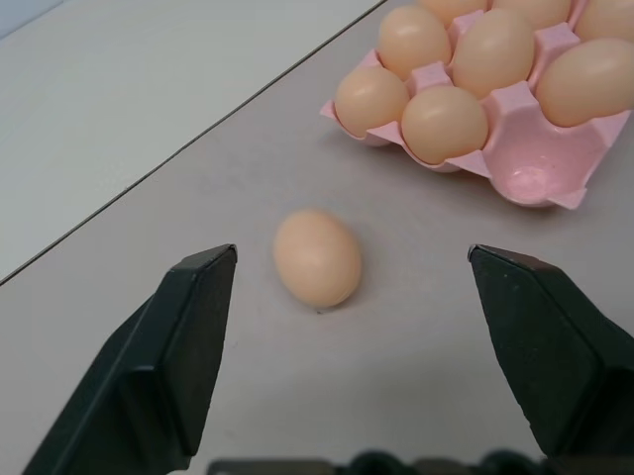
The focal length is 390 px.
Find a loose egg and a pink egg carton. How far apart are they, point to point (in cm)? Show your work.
Loose egg: pixel (317, 256), depth ~ 16.5 cm
Pink egg carton: pixel (540, 164), depth ~ 18.5 cm
Offset across the image ~ 11.5 cm
Depth offset = 18.5 - 16.5 = 2.0 cm
Total distance = sqrt(offset across the image**2 + depth offset**2) = sqrt(11.5**2 + 2.0**2) = 11.7 cm
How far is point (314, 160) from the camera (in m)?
0.234
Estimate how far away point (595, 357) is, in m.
0.061
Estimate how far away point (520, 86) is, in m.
0.185
